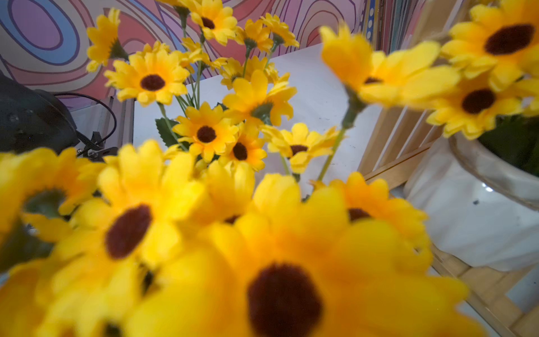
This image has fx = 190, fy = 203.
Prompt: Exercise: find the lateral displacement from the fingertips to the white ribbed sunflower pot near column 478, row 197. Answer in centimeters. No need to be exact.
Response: 13 cm right

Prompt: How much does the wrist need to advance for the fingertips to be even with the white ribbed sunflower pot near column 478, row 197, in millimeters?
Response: 32 mm

